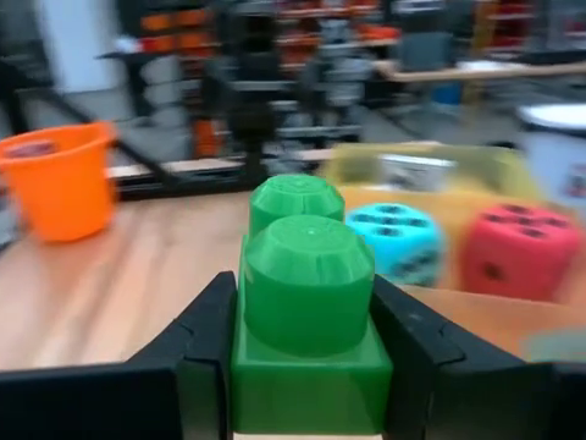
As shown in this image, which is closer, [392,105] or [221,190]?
[221,190]

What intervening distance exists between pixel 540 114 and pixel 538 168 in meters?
0.239

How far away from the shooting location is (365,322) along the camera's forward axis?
83 millimetres

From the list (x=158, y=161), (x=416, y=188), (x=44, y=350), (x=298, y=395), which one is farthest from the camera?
(x=158, y=161)

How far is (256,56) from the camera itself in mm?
451

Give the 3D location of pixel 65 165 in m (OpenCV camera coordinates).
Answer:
(-0.278, -0.066, 0.460)

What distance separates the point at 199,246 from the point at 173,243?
3.8 cm

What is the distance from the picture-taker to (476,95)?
426.7cm

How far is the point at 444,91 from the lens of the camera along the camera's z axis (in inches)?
153.72

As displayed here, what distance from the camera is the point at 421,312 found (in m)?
0.083

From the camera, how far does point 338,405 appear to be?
3.04 inches

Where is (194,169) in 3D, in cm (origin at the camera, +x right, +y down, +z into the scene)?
(-18.0, -9.2, 71.1)

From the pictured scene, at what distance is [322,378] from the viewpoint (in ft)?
0.245

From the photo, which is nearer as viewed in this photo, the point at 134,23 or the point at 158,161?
the point at 158,161

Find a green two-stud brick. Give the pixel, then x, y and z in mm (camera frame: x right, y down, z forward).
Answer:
(303,304), at (2, 15, 72)

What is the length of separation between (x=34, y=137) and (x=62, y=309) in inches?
11.58

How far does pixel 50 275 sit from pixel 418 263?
1.367 feet

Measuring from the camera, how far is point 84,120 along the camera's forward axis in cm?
57.4
